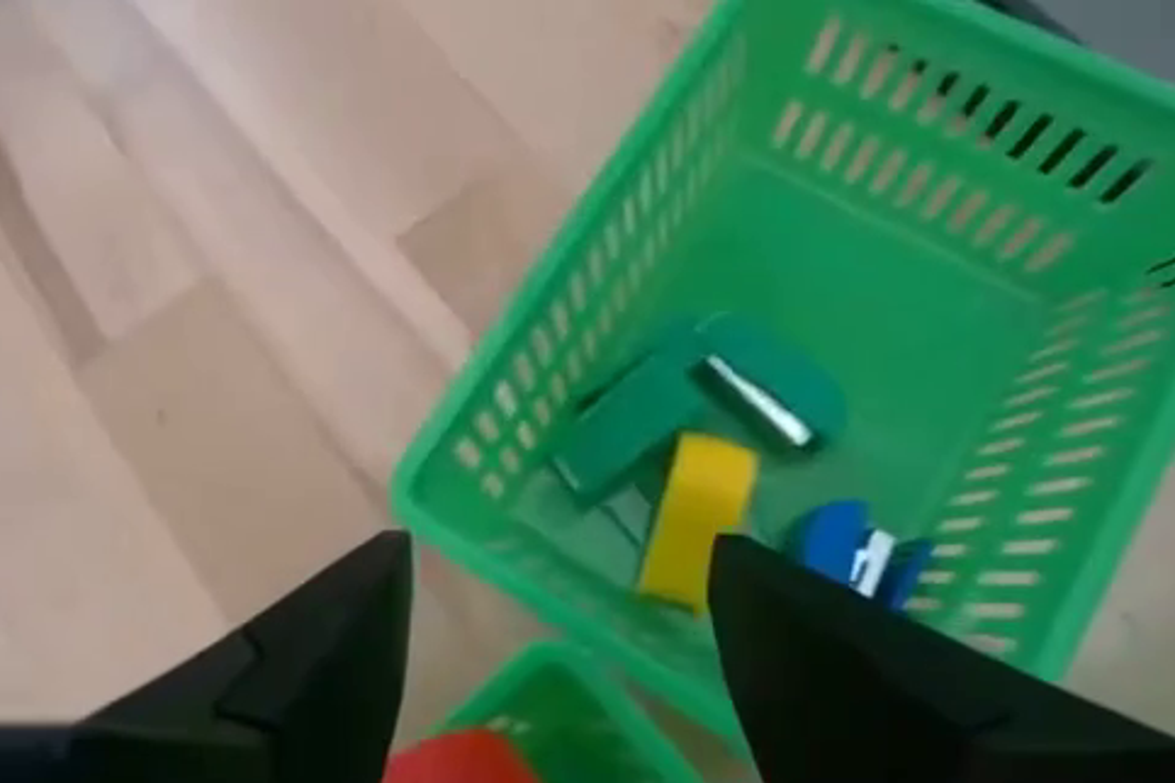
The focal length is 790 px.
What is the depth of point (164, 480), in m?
0.208
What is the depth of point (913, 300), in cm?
20.1
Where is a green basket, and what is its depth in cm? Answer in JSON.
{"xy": [901, 181], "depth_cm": 19.7}
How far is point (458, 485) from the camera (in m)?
0.159
